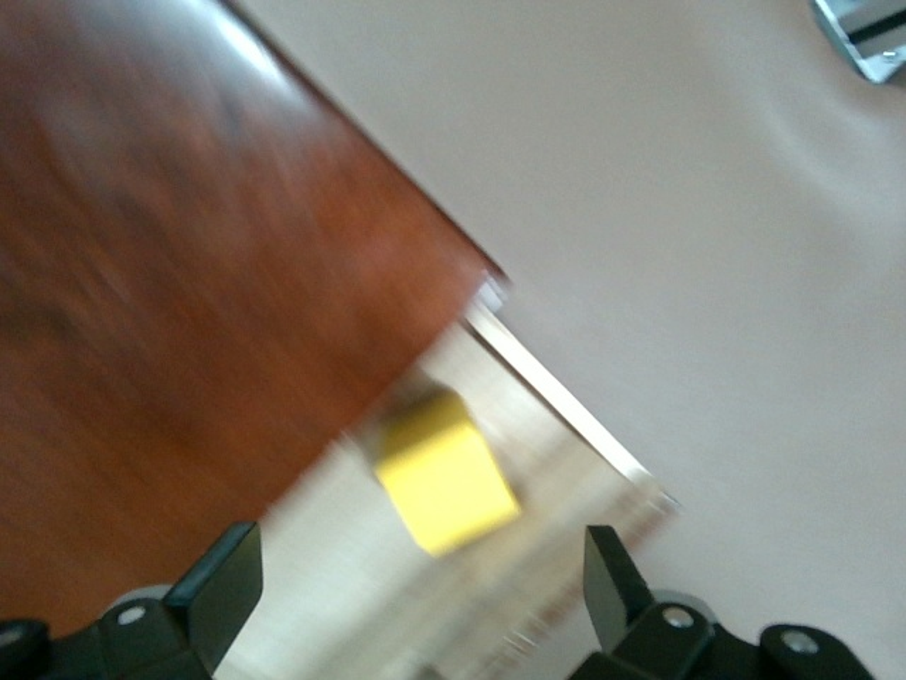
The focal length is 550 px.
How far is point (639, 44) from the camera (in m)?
0.39
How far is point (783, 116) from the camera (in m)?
0.41
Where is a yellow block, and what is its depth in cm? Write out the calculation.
Pixel: (445, 475)
Edges: (392, 503), (489, 447)
Apparent span = √((489 − 392)² + (503 − 447)²) = 112 px
Physical span ≈ 5.1 cm
Distance = focal length × physical span / apparent span = 550 × 5.1 / 112 = 25.0 cm
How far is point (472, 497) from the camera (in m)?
0.26
